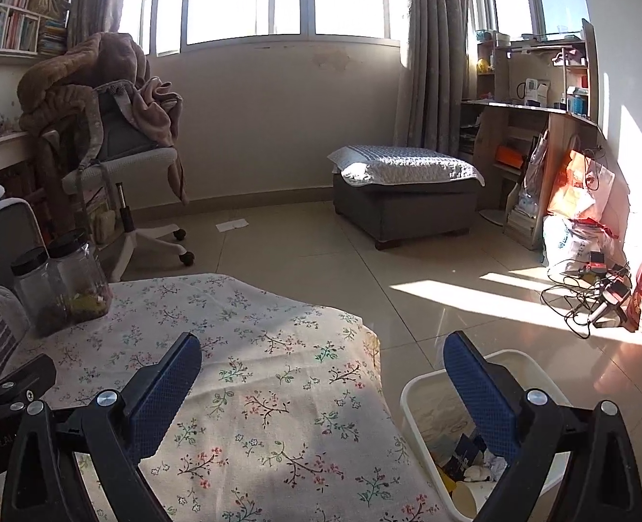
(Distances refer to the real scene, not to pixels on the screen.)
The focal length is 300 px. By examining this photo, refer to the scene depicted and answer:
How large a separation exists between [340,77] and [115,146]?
1.347 m

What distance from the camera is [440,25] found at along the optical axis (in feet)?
4.141

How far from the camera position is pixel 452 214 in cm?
128.0

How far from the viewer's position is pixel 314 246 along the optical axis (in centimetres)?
130.5

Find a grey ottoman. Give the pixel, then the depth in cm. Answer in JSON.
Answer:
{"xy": [404, 198], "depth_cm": 116.7}

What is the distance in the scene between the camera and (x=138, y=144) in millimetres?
922

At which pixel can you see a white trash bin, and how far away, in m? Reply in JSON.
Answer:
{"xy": [426, 394], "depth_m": 0.356}

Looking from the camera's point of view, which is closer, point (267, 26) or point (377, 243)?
point (377, 243)

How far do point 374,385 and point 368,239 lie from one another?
1051mm

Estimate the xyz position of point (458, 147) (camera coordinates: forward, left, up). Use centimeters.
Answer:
(165.1, -86.8, 71.2)

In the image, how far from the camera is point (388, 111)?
173.3 cm

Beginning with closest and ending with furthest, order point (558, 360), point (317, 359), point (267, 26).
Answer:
1. point (317, 359)
2. point (558, 360)
3. point (267, 26)

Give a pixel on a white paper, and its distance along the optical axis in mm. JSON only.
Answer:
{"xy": [232, 226], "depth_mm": 1555}

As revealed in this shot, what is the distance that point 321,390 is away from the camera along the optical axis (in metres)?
0.329

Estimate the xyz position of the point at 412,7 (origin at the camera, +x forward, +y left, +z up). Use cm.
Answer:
(119.4, -52.3, 145.1)

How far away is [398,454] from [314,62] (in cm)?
188.7

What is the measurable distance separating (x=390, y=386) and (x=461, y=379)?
61.3 centimetres

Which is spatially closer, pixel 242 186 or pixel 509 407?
pixel 509 407

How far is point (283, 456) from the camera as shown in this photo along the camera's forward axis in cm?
25.7

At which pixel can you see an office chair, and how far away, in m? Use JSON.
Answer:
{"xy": [131, 169], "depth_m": 0.859}

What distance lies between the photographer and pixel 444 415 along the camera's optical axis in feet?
1.303
